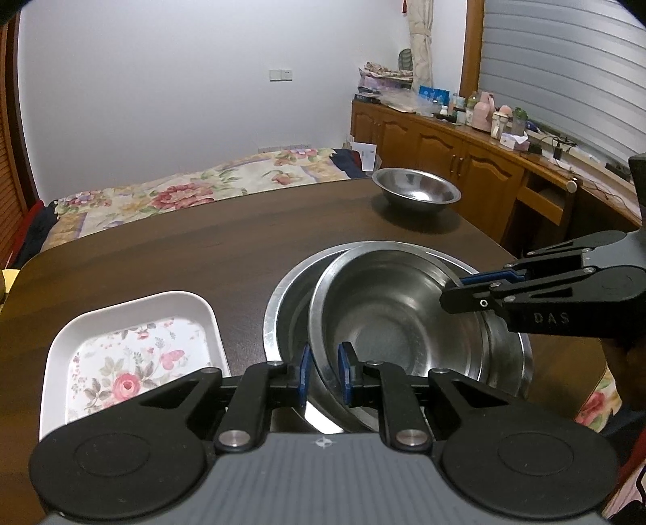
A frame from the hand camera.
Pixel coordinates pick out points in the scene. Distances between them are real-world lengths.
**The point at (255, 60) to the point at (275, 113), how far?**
1.4 ft

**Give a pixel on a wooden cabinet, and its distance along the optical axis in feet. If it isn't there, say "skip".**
(466, 164), 4.2 ft

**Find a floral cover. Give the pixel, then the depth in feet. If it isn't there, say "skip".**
(181, 194), 3.5 ft

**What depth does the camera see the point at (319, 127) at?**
6.8 ft

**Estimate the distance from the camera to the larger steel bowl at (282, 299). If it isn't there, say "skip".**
0.6 ft

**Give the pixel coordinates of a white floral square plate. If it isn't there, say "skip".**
(129, 355)

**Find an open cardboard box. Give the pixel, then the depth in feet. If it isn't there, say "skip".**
skip

